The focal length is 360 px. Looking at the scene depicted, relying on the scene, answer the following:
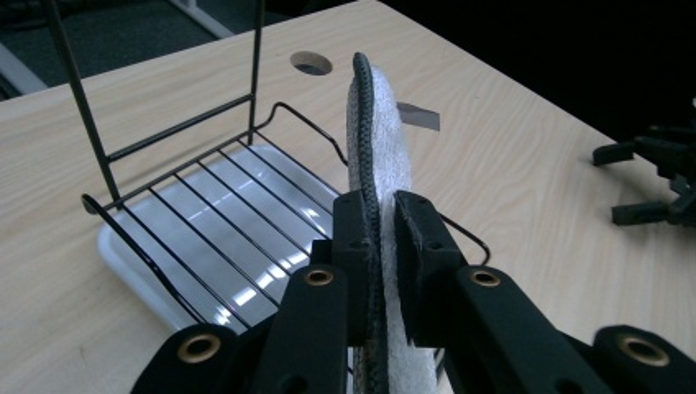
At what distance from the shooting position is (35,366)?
0.176 m

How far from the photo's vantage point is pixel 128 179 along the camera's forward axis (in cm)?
25.6

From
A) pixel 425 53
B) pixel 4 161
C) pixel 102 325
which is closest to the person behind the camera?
pixel 102 325

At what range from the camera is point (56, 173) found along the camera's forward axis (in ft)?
0.799

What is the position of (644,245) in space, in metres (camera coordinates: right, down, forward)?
(0.306, 0.050, 0.365)

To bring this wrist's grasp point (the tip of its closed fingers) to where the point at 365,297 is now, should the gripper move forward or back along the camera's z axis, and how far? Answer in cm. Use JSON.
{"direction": "back", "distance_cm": 3.2}

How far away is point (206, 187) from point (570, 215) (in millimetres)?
349

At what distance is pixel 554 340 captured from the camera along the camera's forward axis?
5.4cm

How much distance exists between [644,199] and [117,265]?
1.738ft

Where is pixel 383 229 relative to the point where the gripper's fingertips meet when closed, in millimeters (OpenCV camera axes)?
(0, 1, -13)

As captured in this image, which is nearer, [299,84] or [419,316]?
[419,316]

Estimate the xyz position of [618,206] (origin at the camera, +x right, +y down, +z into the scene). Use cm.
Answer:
(27.7, 0.9, 36.3)

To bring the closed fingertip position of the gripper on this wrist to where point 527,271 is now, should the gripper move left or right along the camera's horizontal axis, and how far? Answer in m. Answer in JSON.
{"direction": "right", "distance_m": 0.142}

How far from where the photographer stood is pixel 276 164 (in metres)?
0.282

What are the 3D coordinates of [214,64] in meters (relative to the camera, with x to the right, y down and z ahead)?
(-0.138, -0.136, 0.365)

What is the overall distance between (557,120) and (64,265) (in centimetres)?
55.2

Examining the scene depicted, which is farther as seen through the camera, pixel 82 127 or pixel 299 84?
pixel 299 84

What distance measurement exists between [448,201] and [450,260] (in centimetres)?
26.0

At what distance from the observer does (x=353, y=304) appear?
8.0cm

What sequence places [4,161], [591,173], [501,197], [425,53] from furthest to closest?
[425,53]
[591,173]
[501,197]
[4,161]

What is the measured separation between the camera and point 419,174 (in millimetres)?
340

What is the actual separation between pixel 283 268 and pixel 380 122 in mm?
138

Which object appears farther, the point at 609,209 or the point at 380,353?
the point at 609,209

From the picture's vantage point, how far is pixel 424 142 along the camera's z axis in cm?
37.6

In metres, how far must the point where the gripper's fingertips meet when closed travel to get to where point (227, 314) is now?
0.139

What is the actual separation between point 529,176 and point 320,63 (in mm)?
276

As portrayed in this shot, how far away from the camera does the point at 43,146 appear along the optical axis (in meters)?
0.253
